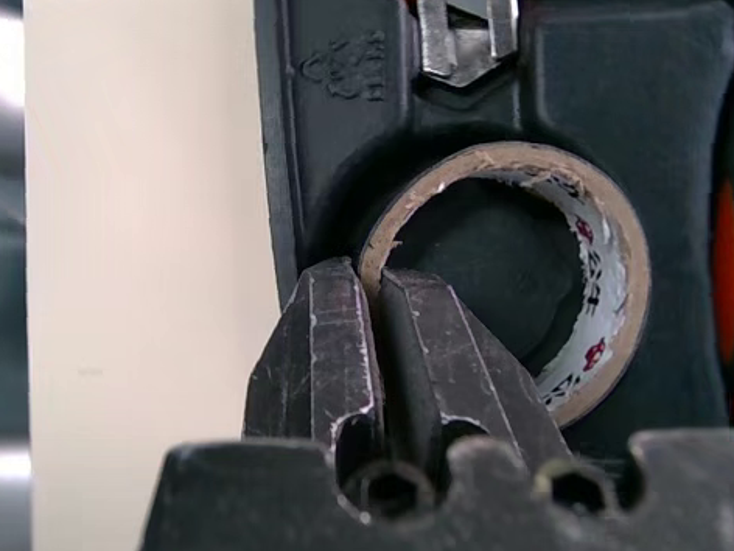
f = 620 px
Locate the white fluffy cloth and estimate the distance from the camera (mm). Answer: I can't see the white fluffy cloth here.
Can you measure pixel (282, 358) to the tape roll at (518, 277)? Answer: 56 mm
